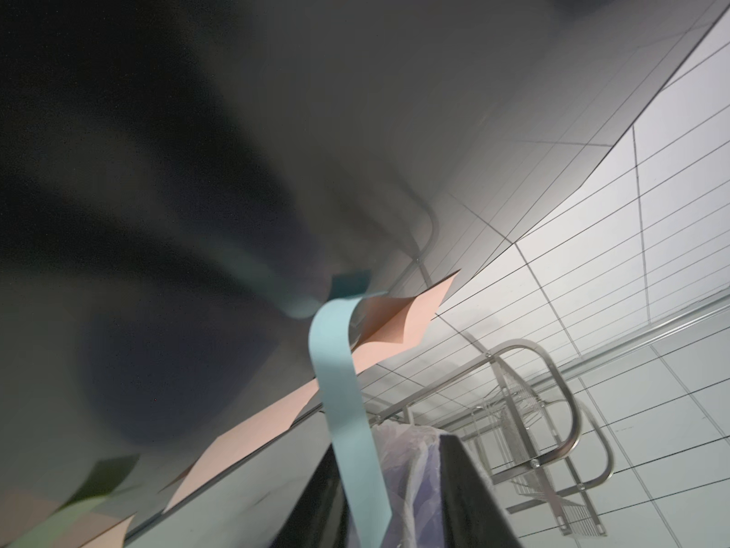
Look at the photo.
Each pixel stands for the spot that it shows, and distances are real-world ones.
point (570, 464) ↔ point (660, 330) distance ... 13.8 in
point (249, 441) ↔ point (217, 513) distance ... 12.6 in
point (622, 525) ↔ point (492, 529) distance ... 32.5 in
point (622, 525) distance from lens ... 23.0 in
